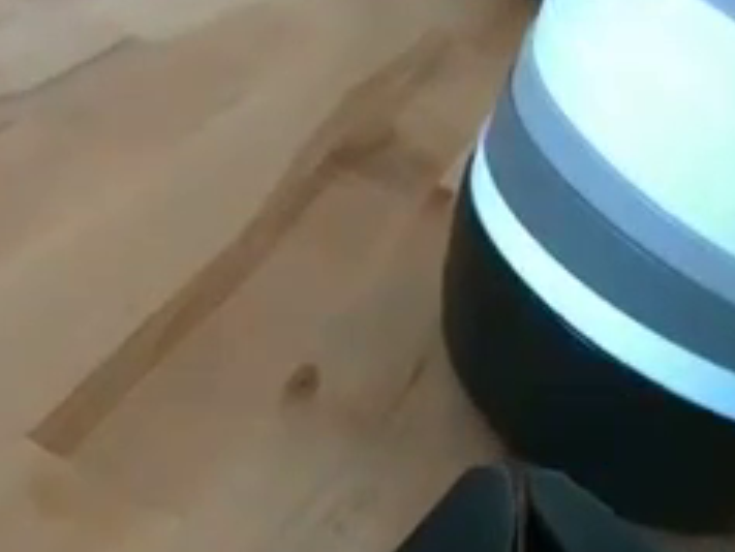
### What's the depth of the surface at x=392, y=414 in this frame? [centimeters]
31.1 centimeters

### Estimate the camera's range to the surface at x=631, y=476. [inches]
11.1 inches

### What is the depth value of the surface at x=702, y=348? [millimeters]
250 millimeters

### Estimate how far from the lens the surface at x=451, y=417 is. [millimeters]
320 millimeters

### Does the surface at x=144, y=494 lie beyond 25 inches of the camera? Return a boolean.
false

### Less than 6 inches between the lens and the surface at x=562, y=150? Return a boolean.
false

